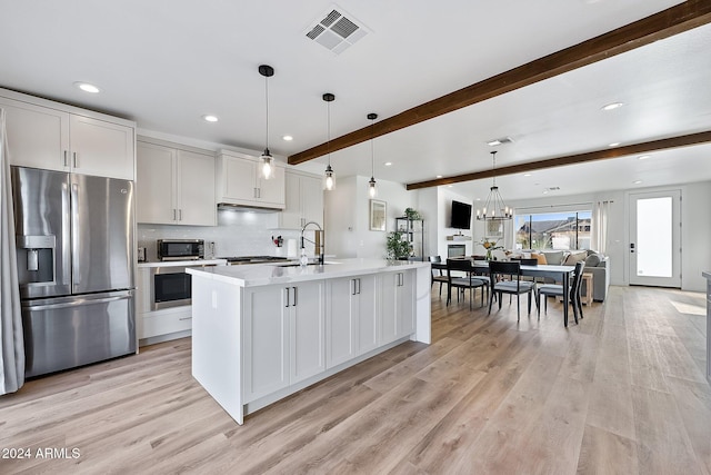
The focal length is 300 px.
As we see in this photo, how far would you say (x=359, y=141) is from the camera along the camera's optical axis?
3945 mm

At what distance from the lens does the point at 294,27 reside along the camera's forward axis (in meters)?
1.98

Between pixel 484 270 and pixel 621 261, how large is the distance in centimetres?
587

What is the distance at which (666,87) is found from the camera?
2748mm

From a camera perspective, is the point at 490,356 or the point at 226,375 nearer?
the point at 226,375

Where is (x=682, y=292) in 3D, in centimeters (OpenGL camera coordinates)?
(759, -126, -698)

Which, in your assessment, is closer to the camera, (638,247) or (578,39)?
(578,39)

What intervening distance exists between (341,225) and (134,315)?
410 cm

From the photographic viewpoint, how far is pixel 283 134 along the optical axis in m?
4.01

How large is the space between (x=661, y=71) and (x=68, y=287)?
5.49 m

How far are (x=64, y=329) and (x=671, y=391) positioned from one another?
16.8 ft

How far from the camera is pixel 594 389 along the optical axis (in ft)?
7.77

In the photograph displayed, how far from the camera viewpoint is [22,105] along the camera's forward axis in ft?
8.65

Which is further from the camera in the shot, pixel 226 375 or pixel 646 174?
pixel 646 174

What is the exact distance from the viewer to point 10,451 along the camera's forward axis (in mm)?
1722

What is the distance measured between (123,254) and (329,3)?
300cm

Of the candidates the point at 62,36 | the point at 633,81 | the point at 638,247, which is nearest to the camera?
the point at 62,36

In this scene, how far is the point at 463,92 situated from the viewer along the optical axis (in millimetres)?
2805

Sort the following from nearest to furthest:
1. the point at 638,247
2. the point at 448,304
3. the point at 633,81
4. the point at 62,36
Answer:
the point at 62,36
the point at 633,81
the point at 448,304
the point at 638,247

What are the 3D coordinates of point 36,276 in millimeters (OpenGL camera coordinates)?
(-2781, -339, -2619)

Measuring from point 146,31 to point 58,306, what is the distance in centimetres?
245

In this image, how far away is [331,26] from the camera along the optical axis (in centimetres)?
196

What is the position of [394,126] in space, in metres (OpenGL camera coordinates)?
(0.45, 1.27, -3.45)
